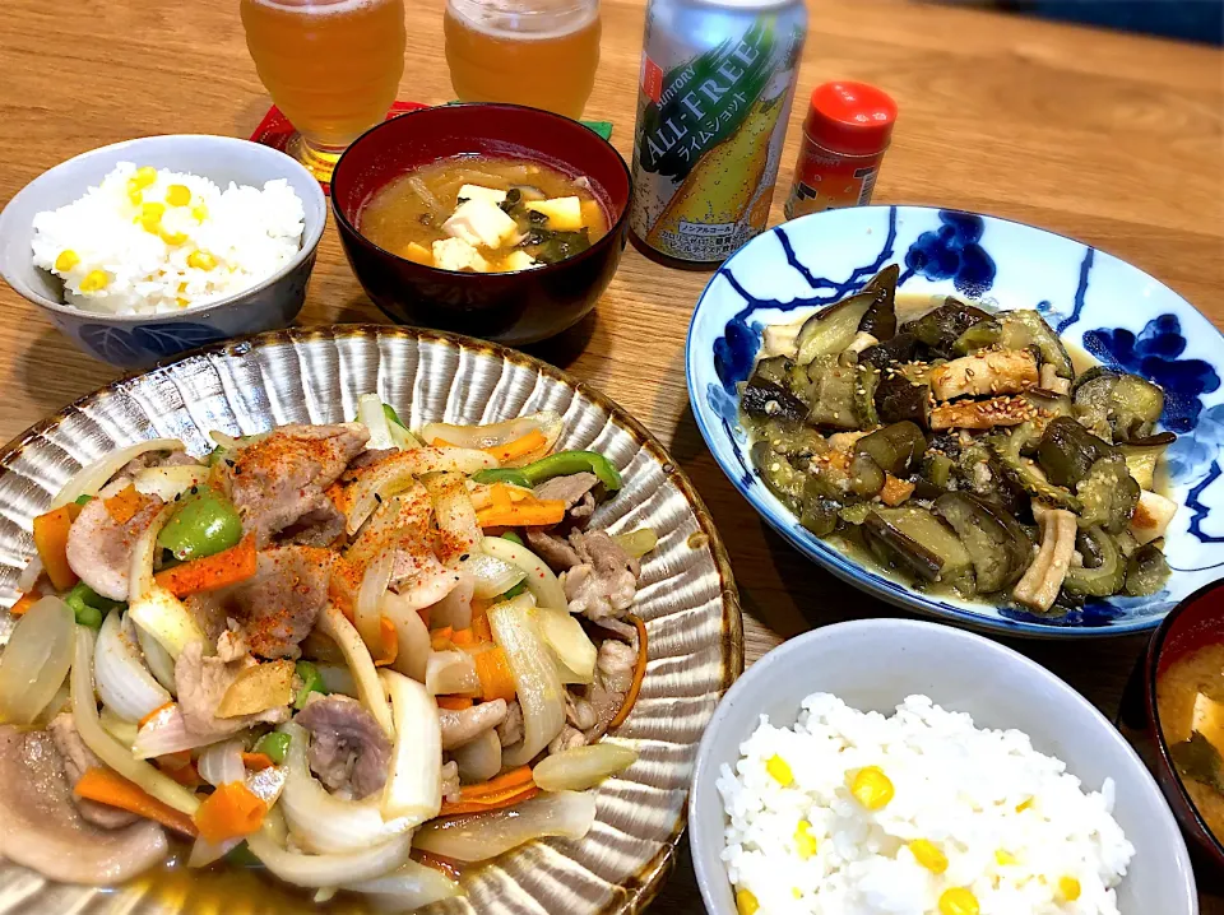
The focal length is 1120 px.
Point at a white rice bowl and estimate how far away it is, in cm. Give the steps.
Location: (167, 241)
Edge pixels: (35, 254), (302, 228)
Apparent size = sqrt((302 - 35)**2 + (254 - 228)**2) = 268 px
Actual size ~ 10.1 cm
Depth = focal length * actual size / apparent size = 1120 * 10.1 / 268 = 42.2 cm
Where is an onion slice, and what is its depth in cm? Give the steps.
Location: (110, 743)
Edge pixels: (77, 628), (189, 814)
Apparent size = sqrt((189 - 77)**2 + (814 - 628)**2) = 217 px
Actual size ~ 6.0 cm
Depth = focal length * actual size / apparent size = 1120 * 6.0 / 217 = 31.0 cm
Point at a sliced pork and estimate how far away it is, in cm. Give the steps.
Location: (290, 474)
Edge pixels: (239, 511), (360, 425)
Apparent size = sqrt((360 - 239)**2 + (511 - 425)**2) = 148 px
Actual size ~ 4.5 cm
Depth = focal length * actual size / apparent size = 1120 * 4.5 / 148 = 34.1 cm
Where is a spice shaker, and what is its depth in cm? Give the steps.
Location: (840, 147)
Edge pixels: (812, 212), (867, 86)
Apparent size = sqrt((867 - 812)**2 + (212 - 86)**2) = 137 px
Actual size ~ 6.4 cm
Depth = focal length * actual size / apparent size = 1120 * 6.4 / 137 = 52.3 cm
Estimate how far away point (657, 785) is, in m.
0.320
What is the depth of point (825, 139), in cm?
51.6
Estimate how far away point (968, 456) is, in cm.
40.2
